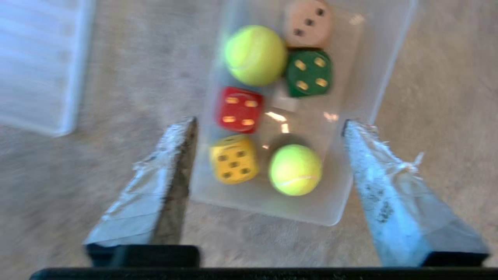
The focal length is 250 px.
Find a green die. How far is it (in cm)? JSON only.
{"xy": [309, 72], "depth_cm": 28.4}
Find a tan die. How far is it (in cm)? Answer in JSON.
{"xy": [308, 23], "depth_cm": 27.6}
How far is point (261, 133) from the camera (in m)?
0.35
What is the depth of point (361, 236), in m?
0.39
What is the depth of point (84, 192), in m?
0.37
